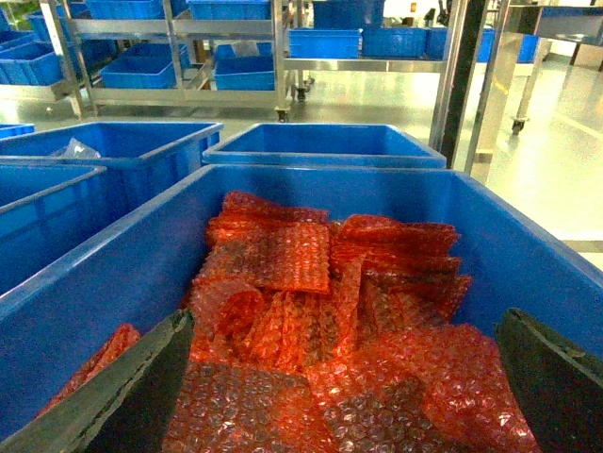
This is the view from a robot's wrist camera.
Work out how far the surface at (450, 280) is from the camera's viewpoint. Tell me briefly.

42.1 cm from the camera.

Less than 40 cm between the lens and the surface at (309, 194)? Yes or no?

No.

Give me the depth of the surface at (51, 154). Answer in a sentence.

The camera is 75.4 cm from the surface at (51, 154).

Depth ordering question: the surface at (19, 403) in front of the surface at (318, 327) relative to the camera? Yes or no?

Yes.

